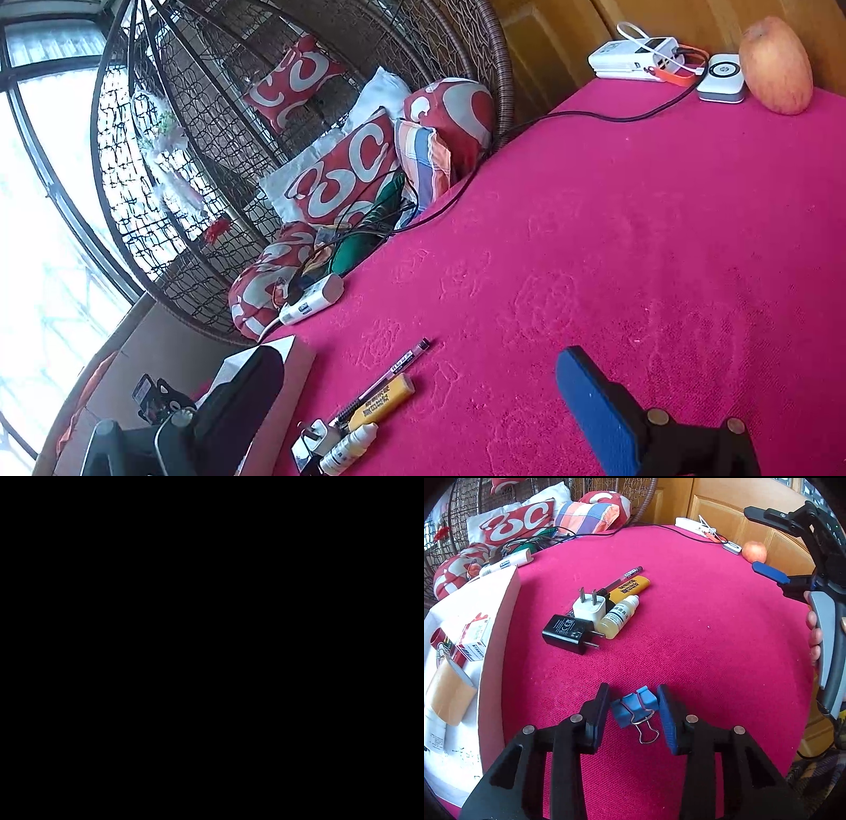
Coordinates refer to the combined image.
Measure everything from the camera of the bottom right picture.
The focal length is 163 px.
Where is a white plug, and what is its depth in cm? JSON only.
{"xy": [589, 607], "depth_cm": 14.1}
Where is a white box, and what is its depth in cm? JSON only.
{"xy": [500, 625], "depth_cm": 12.7}
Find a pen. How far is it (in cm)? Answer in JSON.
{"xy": [624, 576], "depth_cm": 20.9}
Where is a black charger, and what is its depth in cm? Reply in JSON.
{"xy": [568, 634], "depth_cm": 13.2}
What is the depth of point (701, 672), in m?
0.14
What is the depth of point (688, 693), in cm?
12.8
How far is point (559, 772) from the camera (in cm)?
4.3
